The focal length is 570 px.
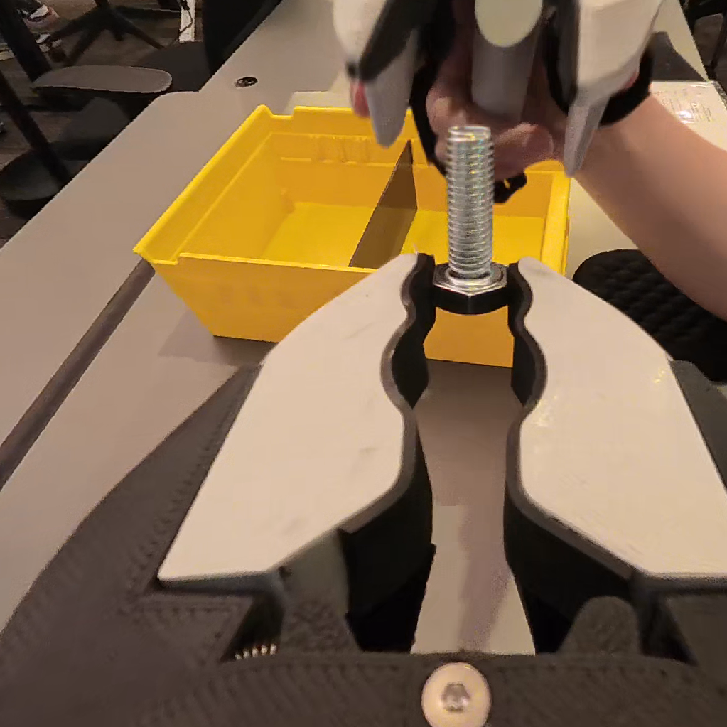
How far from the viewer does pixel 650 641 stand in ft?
0.204

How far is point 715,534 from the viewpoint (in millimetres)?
64

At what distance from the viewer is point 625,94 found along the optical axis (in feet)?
0.801

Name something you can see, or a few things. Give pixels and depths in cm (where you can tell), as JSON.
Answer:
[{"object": "dark divider", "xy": [386, 209], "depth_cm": 47.4}, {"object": "bolt", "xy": [466, 202], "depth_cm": 10.9}, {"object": "hex nut", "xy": [468, 282], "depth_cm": 11.9}, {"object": "yellow bin", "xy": [347, 241]}]

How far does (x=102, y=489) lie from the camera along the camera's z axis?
43.7 cm

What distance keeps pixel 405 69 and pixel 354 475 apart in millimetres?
139

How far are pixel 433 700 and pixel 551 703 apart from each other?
0.034ft

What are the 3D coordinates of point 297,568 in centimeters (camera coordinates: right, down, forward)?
(-0.6, 2.2, 7.0)

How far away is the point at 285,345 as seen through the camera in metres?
0.103

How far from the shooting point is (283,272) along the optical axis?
400 millimetres

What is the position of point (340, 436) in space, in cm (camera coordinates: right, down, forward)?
(-0.2, 1.0, 8.5)

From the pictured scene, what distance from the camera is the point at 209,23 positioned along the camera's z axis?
3.441 ft

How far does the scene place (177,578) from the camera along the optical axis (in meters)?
0.072
